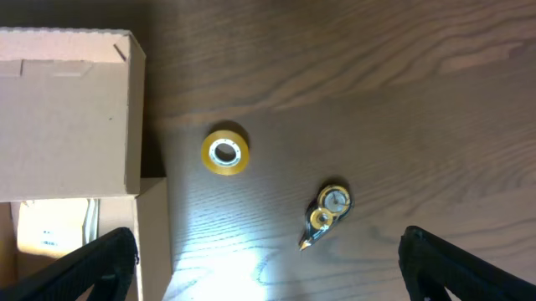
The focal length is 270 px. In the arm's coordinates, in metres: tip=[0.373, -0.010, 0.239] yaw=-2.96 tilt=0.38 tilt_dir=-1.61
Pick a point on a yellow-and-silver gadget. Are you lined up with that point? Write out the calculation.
Yellow-and-silver gadget: at (322, 212)
Going straight down, the gripper lands at: (248, 165)
Offset right in the image ~ 0.094 m
Offset up in the image ~ -0.060 m
Image right, in the arm's axes = (cos(yaw), sin(yaw)) = (cos(-2.96), sin(-2.96)) = (-0.984, -0.181)
Image up, in the arm's axes = (-sin(yaw), cos(yaw)) = (0.181, -0.984)
Move = offset right * image right + offset up * image up = 0.094 * (-0.984, -0.181) + (-0.060) * (0.181, -0.984) = (-0.103, 0.042) m
New position = tip + move = (0.373, -0.010) + (-0.103, 0.042) = (0.270, 0.032) m
Length of the move = sqrt((-0.103)**2 + 0.042**2) = 0.111 m
Lined up (within 0.02 m)? 0.111 >= 0.02, so no
